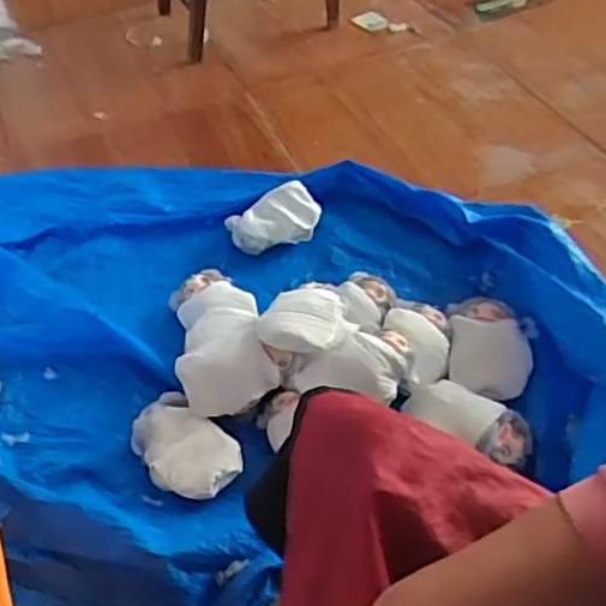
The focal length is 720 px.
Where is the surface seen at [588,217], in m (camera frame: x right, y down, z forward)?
(0.539, -0.163, 1.423)

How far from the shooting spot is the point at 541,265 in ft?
4.048

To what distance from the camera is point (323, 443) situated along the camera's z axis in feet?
1.911

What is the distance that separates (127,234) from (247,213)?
24.9cm

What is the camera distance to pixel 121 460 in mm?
1081

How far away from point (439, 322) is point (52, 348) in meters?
0.654

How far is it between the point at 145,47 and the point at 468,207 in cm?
103.7

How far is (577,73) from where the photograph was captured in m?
1.720

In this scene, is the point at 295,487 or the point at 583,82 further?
the point at 583,82

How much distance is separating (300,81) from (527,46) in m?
0.542

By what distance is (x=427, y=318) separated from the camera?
1.198 m

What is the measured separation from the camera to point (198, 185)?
146.8 centimetres

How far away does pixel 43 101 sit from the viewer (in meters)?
1.743

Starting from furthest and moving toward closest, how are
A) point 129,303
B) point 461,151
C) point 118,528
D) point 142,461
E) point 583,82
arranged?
1. point 583,82
2. point 461,151
3. point 129,303
4. point 142,461
5. point 118,528

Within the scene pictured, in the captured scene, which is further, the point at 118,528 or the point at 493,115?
the point at 493,115

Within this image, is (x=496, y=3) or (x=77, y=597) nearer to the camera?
(x=77, y=597)

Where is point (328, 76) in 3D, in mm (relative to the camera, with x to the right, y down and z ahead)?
(62, -573, 1817)

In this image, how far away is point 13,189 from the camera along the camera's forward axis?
4.783 ft

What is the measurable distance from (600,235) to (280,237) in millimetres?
593

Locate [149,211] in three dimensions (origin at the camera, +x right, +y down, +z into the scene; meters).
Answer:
(-0.312, -0.185, 1.431)

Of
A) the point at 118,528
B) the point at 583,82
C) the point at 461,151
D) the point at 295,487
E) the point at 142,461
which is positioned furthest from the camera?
the point at 583,82

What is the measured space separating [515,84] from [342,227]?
63.9cm

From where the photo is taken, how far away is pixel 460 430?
109.3 centimetres
